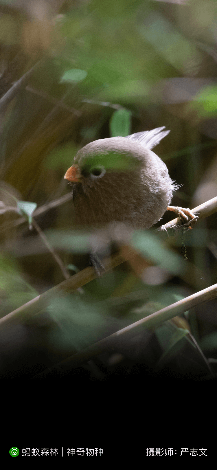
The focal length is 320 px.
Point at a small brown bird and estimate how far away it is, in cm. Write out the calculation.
Pixel: (122, 182)
Edges: (64, 176), (178, 186)
Size in the image = sqrt((178 - 64)^2 + (186 - 176)^2) = 114 px
Actual size: about 7.4 cm
Distance = focal length * actual size / size in the image = 320 * 7.4 / 114 = 20.8 cm
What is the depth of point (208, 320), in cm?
27.5
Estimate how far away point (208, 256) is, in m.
0.270
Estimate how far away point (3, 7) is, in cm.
14.5
